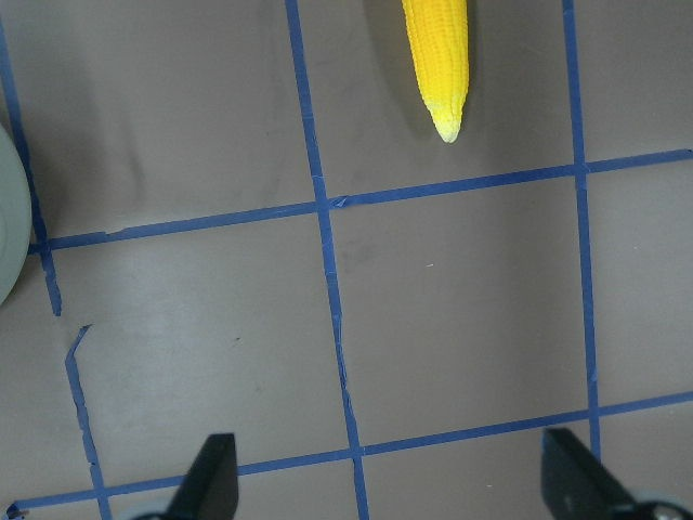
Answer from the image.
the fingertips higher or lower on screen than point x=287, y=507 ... higher
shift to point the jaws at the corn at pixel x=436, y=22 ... 5.4 centimeters to the right and 21.9 centimeters up
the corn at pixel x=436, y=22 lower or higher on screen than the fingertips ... higher
